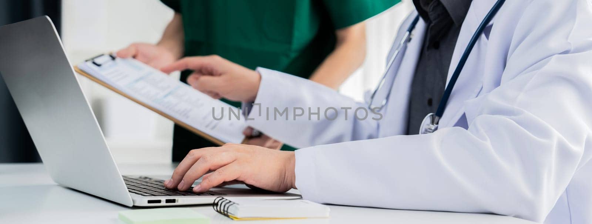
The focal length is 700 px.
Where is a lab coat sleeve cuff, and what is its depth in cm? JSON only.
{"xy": [268, 99], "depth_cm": 122.0}
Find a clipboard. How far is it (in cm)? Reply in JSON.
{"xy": [143, 103], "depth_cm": 113.6}
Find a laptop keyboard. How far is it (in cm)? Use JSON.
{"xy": [158, 188], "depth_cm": 84.0}
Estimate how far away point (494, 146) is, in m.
0.78
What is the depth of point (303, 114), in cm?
123.5
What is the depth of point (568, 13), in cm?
84.9
